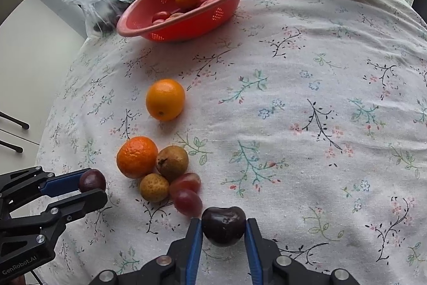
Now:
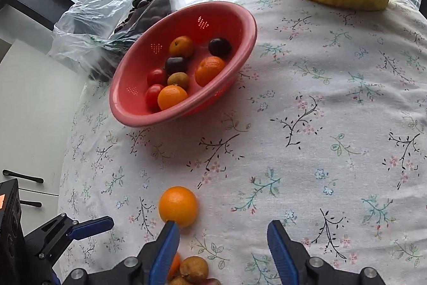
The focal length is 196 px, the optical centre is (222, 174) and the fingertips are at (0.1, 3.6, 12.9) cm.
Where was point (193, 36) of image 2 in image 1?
out of view
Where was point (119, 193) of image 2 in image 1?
[105, 110]
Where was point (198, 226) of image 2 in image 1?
[182, 122]
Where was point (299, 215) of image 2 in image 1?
[287, 102]
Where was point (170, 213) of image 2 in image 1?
[157, 101]
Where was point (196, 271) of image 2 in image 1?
[176, 154]
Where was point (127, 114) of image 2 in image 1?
[132, 30]
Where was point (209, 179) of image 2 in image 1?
[199, 82]
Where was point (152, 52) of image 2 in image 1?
[159, 1]
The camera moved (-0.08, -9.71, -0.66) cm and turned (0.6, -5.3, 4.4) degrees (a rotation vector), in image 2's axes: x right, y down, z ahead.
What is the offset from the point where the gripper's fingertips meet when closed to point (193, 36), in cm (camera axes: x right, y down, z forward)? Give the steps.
Match in image 1: out of view, so can't triangulate
Depth by eye ≈ 22.8 cm
Right of the camera ≈ -4.2 cm
Down from the camera ≈ -20.0 cm
Offset = (right, down, depth) − fingertips = (-4.2, -20.0, 22.8) − (0.1, 3.6, 12.9) = (-4.3, -23.6, 9.9) cm
Would the fingertips close on that exact spot? no
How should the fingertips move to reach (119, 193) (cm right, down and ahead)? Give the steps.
Match in image 1: (105, 110)
Lens distortion: too large to triangulate
Depth by eye ≈ 24.0 cm
Right of the camera ≈ -14.1 cm
Down from the camera ≈ 2.5 cm
Offset = (right, down, depth) − fingertips = (-14.1, 2.5, 24.0) − (0.1, 3.6, 12.9) = (-14.2, -1.1, 11.1) cm
Would the fingertips close on that exact spot? no
